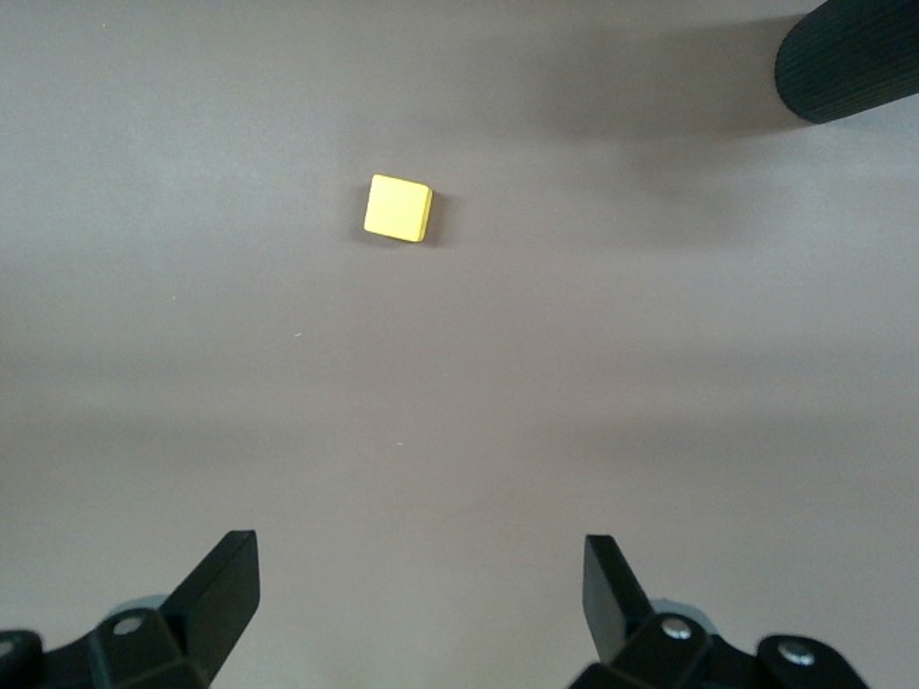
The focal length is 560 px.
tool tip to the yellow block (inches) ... 14.7
